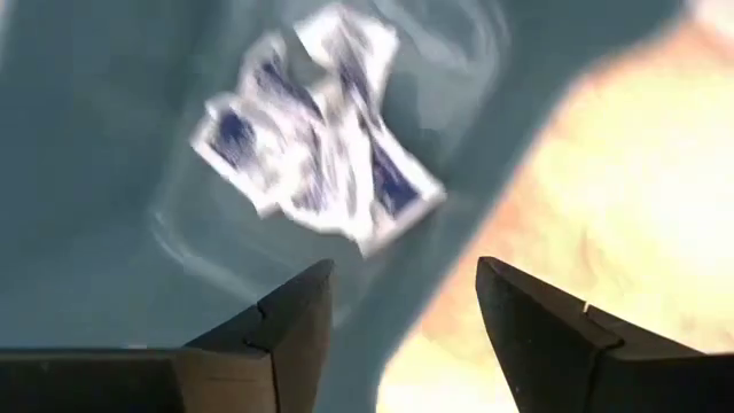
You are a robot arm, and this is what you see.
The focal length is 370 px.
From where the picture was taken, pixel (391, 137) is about 16.3 cm away.
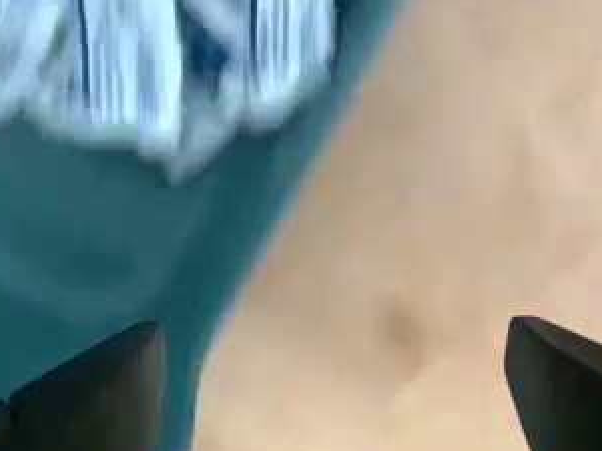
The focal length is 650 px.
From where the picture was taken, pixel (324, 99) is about 19.0 cm away.
